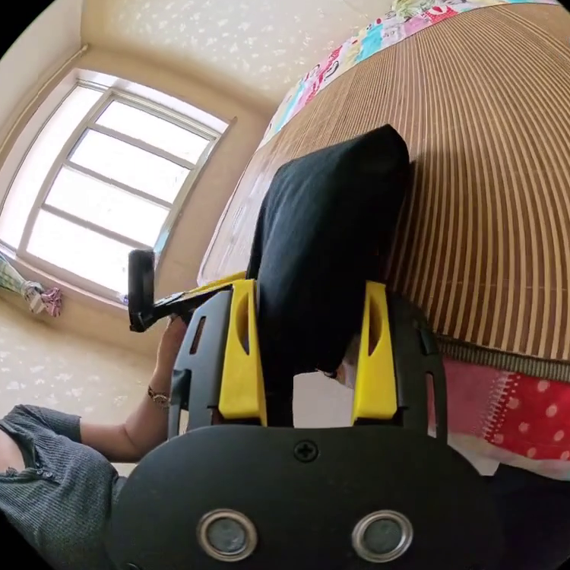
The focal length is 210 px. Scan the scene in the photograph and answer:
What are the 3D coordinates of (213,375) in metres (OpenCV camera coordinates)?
(-0.026, 0.032, 0.071)

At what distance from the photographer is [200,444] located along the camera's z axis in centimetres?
4.5

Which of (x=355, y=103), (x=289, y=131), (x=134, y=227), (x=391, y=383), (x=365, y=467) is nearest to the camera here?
(x=365, y=467)

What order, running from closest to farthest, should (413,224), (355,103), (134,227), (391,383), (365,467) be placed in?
1. (365,467)
2. (391,383)
3. (413,224)
4. (355,103)
5. (134,227)

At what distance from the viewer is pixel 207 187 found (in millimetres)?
1343

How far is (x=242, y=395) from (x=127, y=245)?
5.451ft

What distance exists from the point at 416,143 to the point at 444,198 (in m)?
0.093

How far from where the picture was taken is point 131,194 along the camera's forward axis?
1255 millimetres

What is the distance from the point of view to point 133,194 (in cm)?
126.2

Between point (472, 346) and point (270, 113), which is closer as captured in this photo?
point (472, 346)

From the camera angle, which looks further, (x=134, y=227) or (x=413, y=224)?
(x=134, y=227)

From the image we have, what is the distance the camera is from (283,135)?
2.235 feet

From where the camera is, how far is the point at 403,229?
0.494ft

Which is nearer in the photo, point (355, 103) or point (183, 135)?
point (355, 103)

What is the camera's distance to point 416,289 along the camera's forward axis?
125 mm

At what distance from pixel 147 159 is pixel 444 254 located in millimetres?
1905

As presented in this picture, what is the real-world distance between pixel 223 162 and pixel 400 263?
159.0 cm

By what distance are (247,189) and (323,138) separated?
48.7cm

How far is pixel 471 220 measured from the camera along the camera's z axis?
0.102 metres

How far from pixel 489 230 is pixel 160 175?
6.023ft

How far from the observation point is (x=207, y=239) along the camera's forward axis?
1.382 metres

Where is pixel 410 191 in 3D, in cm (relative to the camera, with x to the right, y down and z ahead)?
(10.8, -8.3, 15.5)

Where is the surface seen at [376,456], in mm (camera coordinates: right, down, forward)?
(22, 43, 40)
